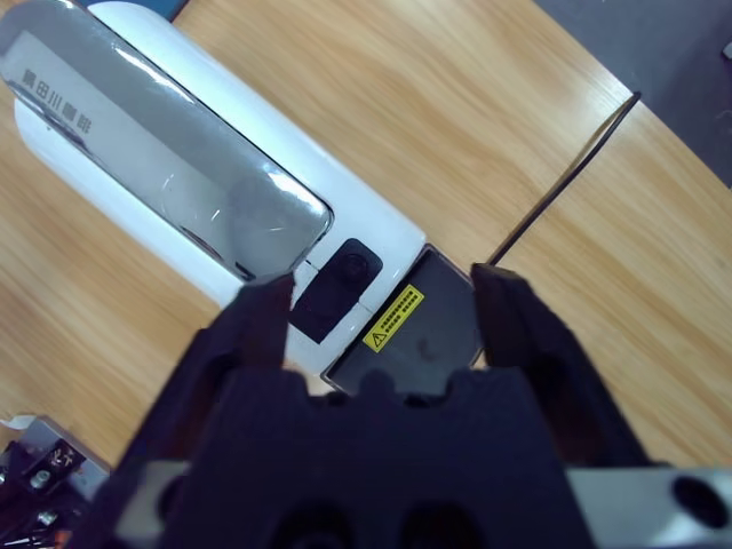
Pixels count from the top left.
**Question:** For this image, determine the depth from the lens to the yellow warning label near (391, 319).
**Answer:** 20.4 centimetres.

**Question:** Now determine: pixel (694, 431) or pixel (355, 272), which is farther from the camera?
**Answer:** Pixel (694, 431).

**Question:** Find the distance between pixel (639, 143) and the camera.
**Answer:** 37.7 centimetres.

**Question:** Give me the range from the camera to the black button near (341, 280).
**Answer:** 15.1 centimetres.

